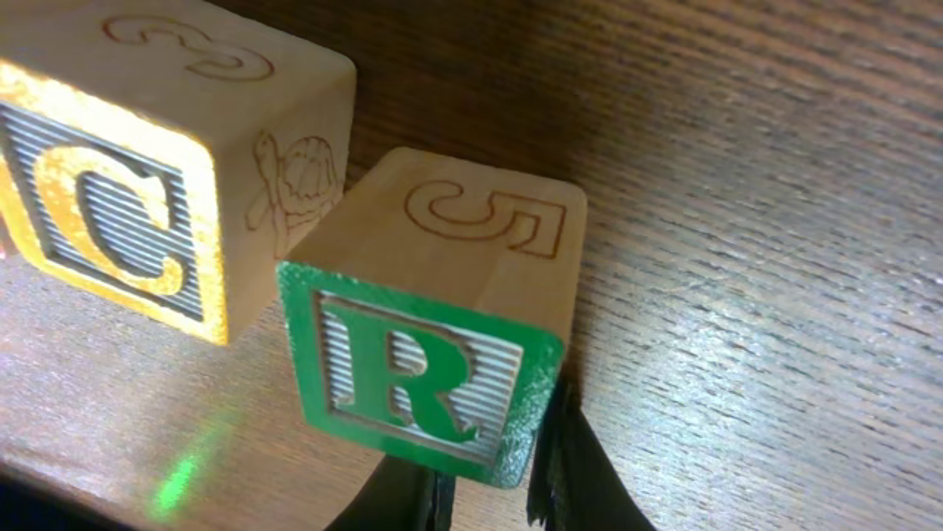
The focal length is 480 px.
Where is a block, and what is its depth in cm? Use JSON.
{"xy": [428, 280], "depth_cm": 4.9}
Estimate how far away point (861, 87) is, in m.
0.05
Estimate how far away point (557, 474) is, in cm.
7.5
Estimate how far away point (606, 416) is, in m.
0.09
